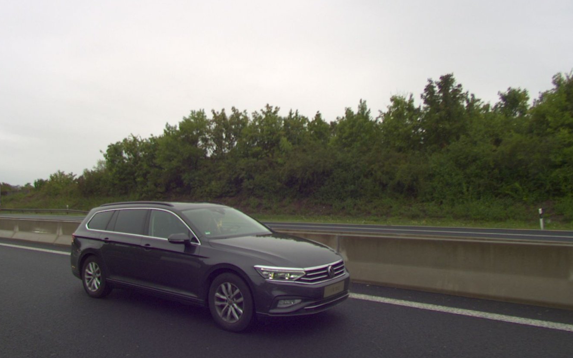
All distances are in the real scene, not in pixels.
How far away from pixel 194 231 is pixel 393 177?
27.3m

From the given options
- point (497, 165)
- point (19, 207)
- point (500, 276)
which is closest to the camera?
point (500, 276)

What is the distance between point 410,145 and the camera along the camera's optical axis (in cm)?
3693

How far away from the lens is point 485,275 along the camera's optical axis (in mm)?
6656

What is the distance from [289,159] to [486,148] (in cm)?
1561

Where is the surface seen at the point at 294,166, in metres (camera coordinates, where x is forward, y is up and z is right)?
(36.81, 0.98, 0.55)

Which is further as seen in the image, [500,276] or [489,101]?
[489,101]

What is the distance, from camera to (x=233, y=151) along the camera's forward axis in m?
42.9

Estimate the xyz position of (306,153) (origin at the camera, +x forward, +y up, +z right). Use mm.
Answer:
(40672, 2286, 1751)

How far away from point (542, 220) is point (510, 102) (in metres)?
16.4

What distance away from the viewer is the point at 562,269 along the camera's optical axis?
6223 millimetres

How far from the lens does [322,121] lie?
40911 millimetres

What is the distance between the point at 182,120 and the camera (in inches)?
1814

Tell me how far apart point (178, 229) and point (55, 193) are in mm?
65918

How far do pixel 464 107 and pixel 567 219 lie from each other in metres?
10.6

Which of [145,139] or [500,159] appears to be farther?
[145,139]

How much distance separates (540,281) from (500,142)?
30.4 metres

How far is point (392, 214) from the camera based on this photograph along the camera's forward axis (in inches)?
1219

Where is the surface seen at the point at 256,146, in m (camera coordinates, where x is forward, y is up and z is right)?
(42.05, 3.09, -3.03)

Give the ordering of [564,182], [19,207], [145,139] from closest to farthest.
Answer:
[564,182], [145,139], [19,207]

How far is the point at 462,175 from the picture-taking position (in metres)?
30.3

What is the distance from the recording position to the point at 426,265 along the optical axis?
715 cm

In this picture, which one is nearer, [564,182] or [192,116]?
[564,182]
